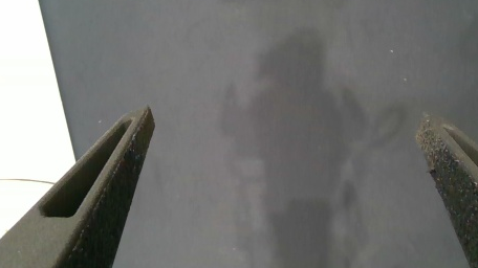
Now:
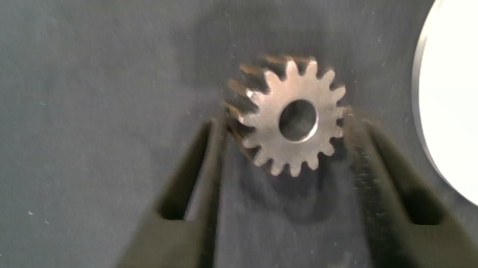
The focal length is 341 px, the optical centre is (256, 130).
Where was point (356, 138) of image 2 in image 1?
on the gripper
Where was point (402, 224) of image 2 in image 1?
on the gripper
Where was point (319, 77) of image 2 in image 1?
out of view
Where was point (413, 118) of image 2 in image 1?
out of view
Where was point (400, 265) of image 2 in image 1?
on the gripper
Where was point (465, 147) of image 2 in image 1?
out of view
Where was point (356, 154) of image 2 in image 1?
on the gripper
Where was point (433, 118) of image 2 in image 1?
out of view
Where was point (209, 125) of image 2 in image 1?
on the gripper
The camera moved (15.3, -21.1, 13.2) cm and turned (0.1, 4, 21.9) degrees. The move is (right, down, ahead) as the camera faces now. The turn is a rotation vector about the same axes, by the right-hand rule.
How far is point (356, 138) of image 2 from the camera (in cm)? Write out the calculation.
Same point in image 1: it moves with the camera, so can't triangulate
Estimated depth ≈ 10.9 cm
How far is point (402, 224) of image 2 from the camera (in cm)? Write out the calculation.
Same point in image 1: it moves with the camera, so can't triangulate
Estimated depth ≈ 7.8 cm
